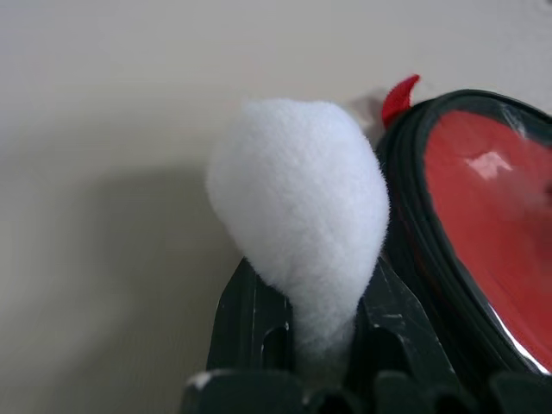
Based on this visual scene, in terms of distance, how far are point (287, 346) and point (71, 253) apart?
0.065 m

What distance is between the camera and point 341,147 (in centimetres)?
6.4

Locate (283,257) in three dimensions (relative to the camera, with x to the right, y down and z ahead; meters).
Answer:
(0.001, 0.008, 0.062)

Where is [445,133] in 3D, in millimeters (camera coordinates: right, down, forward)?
(75, -35, 152)

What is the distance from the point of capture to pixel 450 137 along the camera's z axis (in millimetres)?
153

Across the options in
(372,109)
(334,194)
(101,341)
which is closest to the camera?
(334,194)

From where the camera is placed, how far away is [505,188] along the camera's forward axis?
15.9 cm

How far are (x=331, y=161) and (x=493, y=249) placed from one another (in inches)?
4.21

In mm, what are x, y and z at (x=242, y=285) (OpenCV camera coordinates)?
(-7, 14, 66)

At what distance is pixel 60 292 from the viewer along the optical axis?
0.084 meters

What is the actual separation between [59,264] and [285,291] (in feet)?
0.206

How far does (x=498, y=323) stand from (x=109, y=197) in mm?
114

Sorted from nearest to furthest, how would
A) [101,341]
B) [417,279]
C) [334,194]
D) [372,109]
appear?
[334,194], [101,341], [417,279], [372,109]

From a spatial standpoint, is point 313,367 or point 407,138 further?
point 407,138

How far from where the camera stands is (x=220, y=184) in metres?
0.071

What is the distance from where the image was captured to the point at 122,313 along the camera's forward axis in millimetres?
85

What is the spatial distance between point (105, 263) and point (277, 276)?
0.053m

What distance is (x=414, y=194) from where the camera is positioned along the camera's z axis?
115 millimetres

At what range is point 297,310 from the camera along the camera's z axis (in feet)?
0.203

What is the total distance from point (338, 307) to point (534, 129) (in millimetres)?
185

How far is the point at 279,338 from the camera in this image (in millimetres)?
59

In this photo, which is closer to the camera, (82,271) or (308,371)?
(308,371)

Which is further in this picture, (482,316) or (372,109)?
(372,109)
